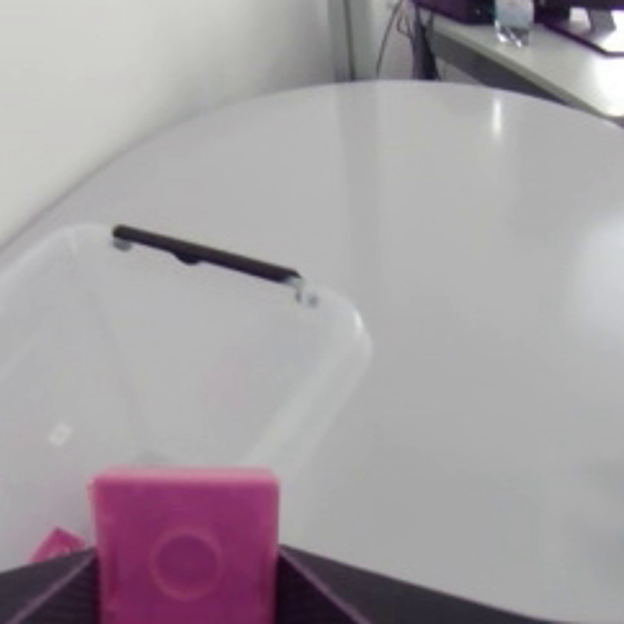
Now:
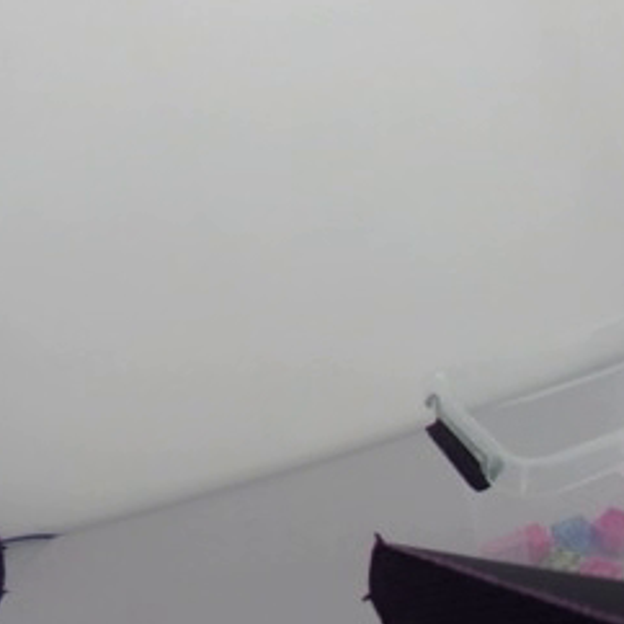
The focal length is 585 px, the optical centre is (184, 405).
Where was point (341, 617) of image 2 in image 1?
hidden
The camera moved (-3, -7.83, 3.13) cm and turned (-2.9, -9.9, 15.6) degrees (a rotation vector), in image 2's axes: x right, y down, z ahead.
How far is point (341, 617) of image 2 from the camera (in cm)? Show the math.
Same point in image 1: hidden, so can't triangulate
Depth ≈ 45.3 cm
